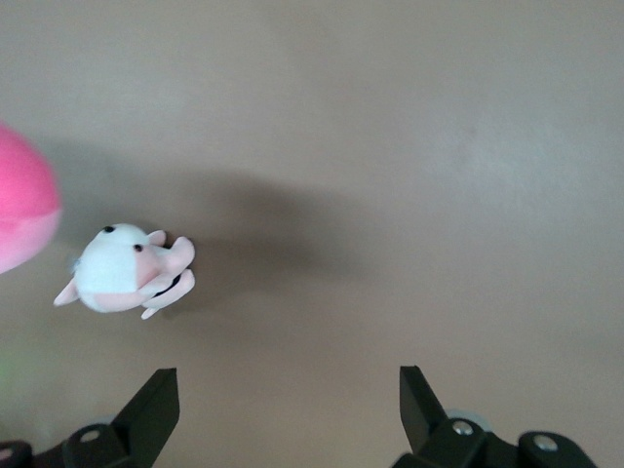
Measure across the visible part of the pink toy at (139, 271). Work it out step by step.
Actual size ≈ 17.2 cm
Edges: (76, 262), (194, 280)
Size in pixels = sqrt((194 - 76)^2 + (280 - 262)^2) = 119 px
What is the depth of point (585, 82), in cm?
46.9
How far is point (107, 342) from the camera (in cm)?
67.1
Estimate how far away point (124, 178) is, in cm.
61.4
